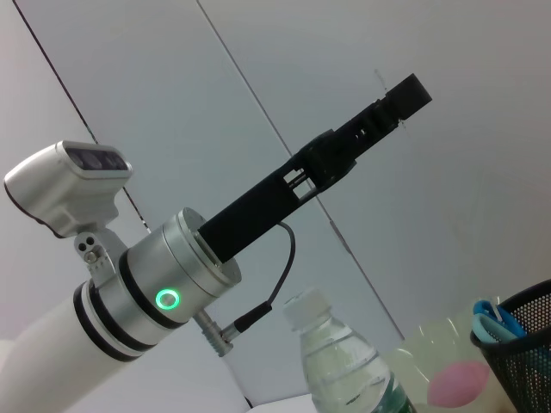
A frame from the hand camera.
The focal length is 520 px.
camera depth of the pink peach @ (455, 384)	42.1 cm.
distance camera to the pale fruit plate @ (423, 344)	57.8 cm.
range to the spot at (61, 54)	94.3 cm.
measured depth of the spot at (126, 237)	93.1 cm.
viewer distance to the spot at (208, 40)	69.2 cm.
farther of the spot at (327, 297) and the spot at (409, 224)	The spot at (327, 297).
